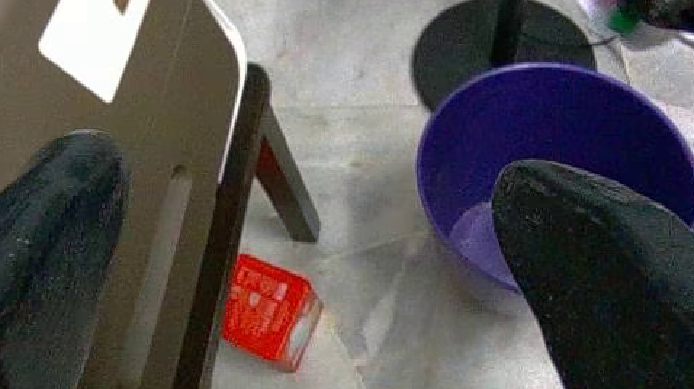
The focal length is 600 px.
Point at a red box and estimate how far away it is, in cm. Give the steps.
Location: (270, 309)
Edge pixels: (251, 355), (285, 270)
Apparent size = √((285 − 251)² + (355 − 270)²) = 92 px
Real size ≈ 11.3 cm
Distance from the camera = focal length × real size / apparent size = 600 × 11.3 / 92 = 73.7 cm
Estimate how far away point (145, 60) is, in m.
0.35
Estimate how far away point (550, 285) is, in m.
0.09
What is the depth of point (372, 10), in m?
1.08
